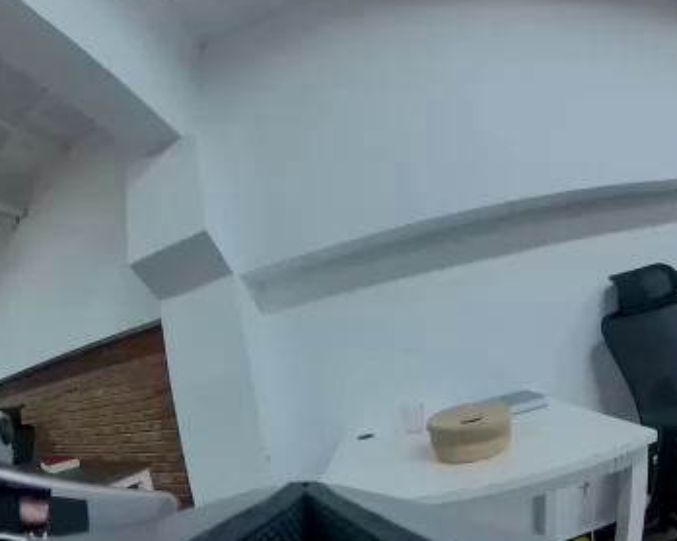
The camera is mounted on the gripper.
Camera-to-surface at (535, 506) range?
0.846 metres
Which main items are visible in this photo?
A white table, a tan oval container, a translucent cup, a flat grey object and a black office chair are visible.
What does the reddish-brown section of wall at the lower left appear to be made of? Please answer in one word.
Brick
Quick one: depth of the surface at (508, 226)?
1.213 metres
Quick one: depth of the tan box at (469, 429)?
0.602 metres
The tan box at (469, 429) from the surface at (150, 450), distance?
1.606 metres
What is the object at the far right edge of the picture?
A black office chair
